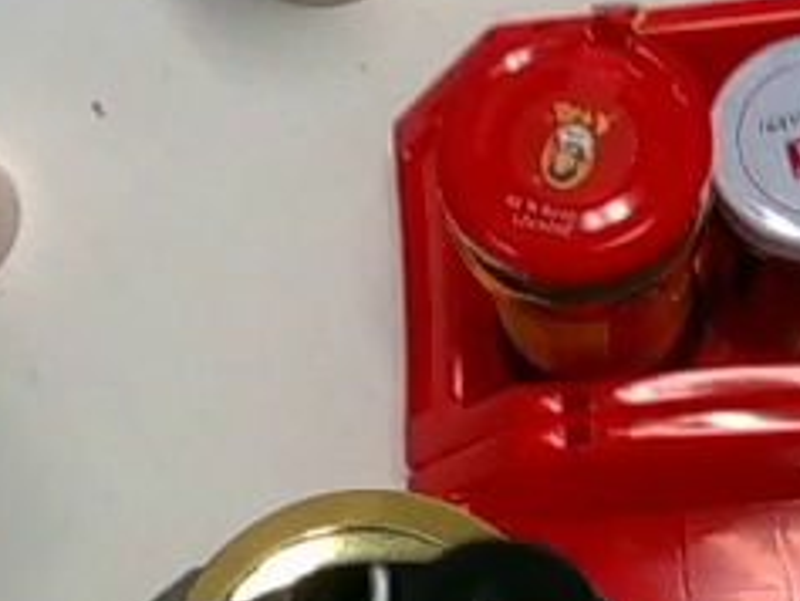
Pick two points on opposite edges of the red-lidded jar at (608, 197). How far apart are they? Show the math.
Real size ≈ 6.1 cm
Edges: (465, 256), (709, 156)
Size in pixels = √((709 − 465)² + (256 − 156)²) = 264 px
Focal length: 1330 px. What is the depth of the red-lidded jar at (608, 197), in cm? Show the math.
Depth = focal length × real size / size in pixels = 1330 × 6.1 / 264 = 30.7 cm
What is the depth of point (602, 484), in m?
0.38
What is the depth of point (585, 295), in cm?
31.8
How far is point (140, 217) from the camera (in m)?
0.48
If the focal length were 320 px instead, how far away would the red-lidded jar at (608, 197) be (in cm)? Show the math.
Depth = focal length × real size / size in pixels = 320 × 6.1 / 264 = 7.4 cm
